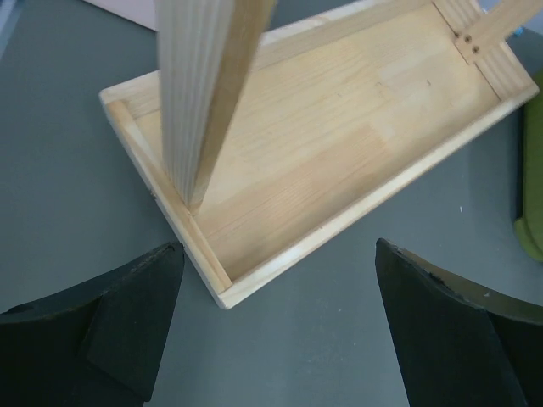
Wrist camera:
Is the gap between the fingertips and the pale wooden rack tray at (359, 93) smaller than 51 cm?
yes
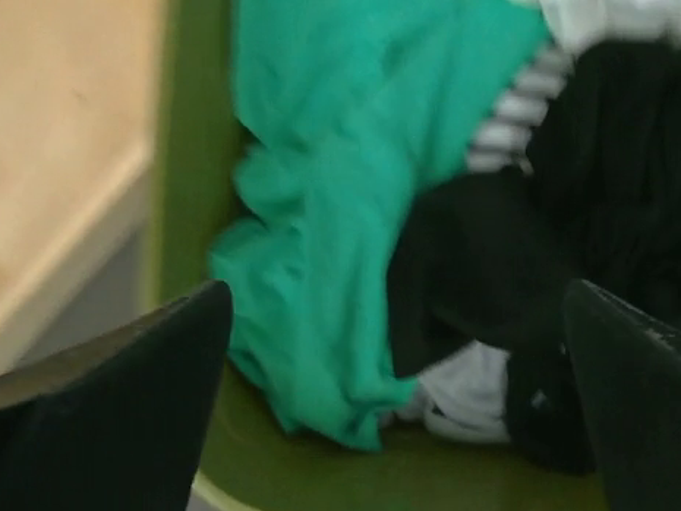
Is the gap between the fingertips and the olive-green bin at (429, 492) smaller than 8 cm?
no
